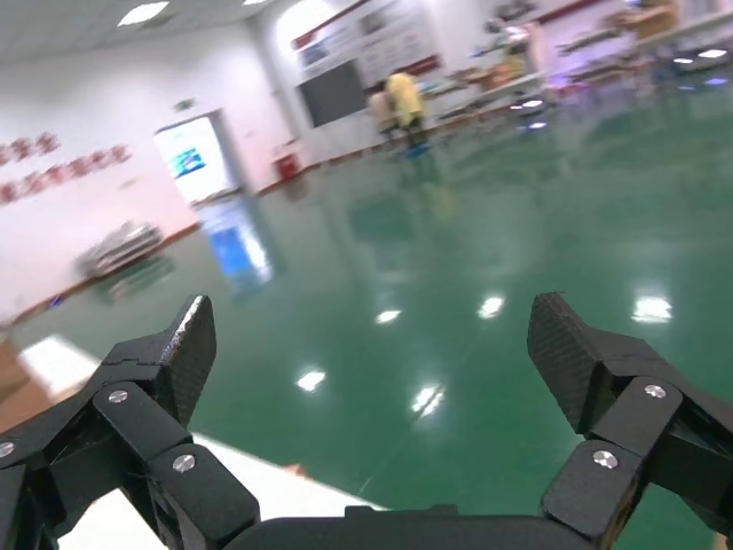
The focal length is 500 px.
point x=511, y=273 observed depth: 2.38 m
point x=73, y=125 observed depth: 5.44 m
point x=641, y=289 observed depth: 1.87 m
